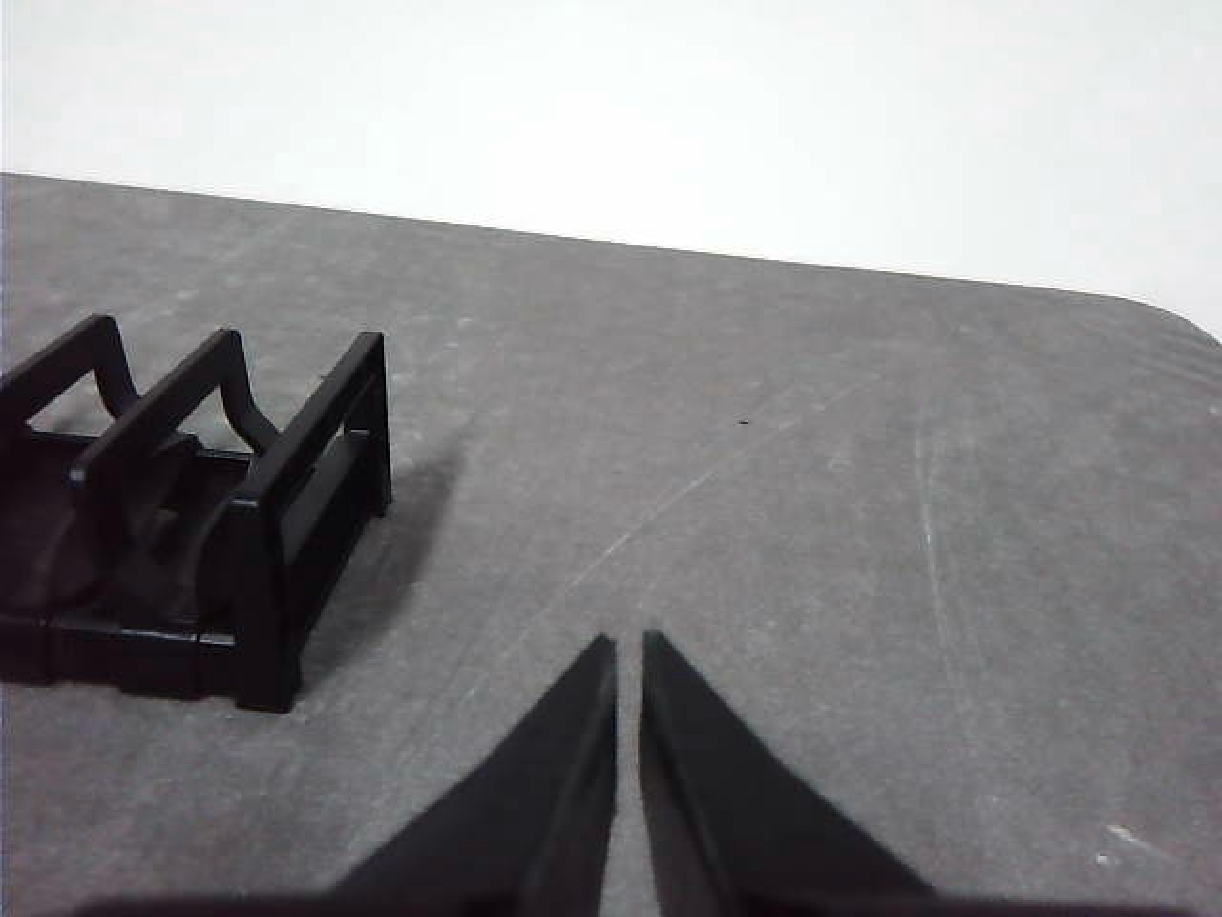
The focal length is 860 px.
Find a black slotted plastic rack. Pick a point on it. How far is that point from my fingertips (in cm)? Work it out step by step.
Where the fingertips would meet: pixel (633, 662), depth ≈ 12.3 cm
Black slotted plastic rack: pixel (134, 530), depth ≈ 25.8 cm
Forward = object depth - fingertip depth = 25.8 - 12.3 = 13.5 cm
Right of the fingertips ≈ -14.7 cm
Down from the fingertips ≈ -0.7 cm
Straight-line distance = √(forward² + right² + down²) = √(13.5² + (-14.7)² + (-0.7)²) = 20.0 cm
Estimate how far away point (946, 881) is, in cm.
24.3
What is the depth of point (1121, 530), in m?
0.41
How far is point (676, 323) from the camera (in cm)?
57.5
